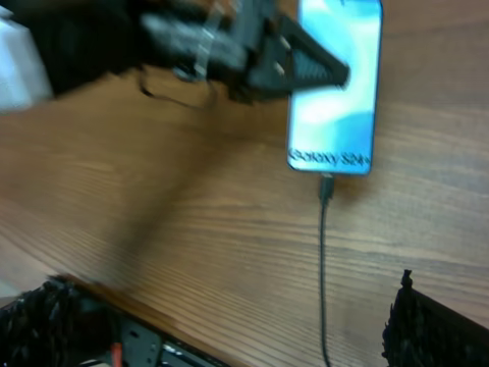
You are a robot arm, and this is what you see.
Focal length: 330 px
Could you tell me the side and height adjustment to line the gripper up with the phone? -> right: 3.4 inches / up: 0.2 inches
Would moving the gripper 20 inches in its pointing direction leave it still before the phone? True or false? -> false
